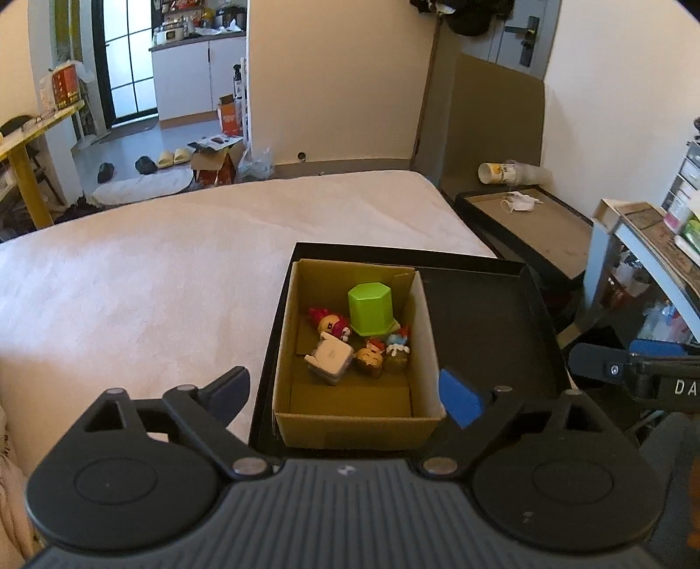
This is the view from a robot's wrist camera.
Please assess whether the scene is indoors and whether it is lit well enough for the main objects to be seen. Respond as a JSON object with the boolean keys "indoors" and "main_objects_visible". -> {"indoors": true, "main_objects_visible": true}
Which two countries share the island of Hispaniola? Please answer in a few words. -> Haiti and the Dominican Republic
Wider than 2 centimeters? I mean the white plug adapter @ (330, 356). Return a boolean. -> True
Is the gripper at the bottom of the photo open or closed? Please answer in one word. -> Open
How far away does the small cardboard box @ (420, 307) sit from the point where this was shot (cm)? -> 35.8 centimeters.
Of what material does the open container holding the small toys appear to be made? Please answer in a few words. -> Brown cardboard
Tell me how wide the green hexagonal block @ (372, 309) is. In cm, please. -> 5.2 centimeters.
